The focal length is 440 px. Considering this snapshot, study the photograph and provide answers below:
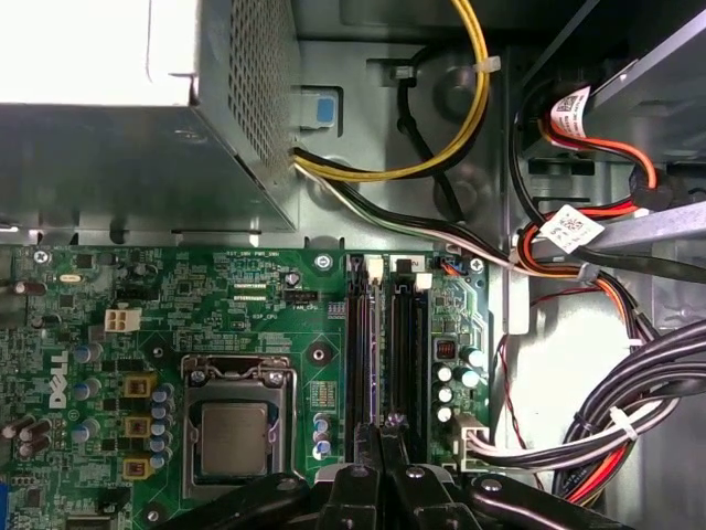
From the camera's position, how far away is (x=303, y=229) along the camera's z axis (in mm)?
219

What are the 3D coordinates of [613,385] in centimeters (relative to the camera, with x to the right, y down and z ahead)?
(9.8, 4.3, 16.2)

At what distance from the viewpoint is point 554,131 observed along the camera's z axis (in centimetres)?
16.2

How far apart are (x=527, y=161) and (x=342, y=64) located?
0.11 meters

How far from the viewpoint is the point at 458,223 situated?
21.1 centimetres

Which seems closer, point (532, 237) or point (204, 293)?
point (532, 237)

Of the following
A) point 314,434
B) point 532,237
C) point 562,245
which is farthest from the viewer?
point 314,434

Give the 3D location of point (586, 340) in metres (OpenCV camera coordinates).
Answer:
(0.122, 0.036, 0.225)

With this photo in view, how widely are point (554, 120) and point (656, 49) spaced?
1.57 inches

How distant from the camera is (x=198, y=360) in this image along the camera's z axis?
20.2cm

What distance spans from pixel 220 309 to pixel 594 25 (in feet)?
0.62

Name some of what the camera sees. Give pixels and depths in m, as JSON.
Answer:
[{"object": "green motherboard", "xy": [221, 297], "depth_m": 0.207}, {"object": "metal power supply", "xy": [109, 133], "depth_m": 0.079}, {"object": "CPU socket", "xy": [234, 435], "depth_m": 0.198}]

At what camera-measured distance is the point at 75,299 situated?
0.20m

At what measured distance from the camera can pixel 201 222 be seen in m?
0.19

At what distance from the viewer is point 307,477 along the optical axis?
20.3 cm

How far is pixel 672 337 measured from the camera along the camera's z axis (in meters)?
0.15

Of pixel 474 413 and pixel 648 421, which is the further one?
pixel 474 413

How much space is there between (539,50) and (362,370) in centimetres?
18.2
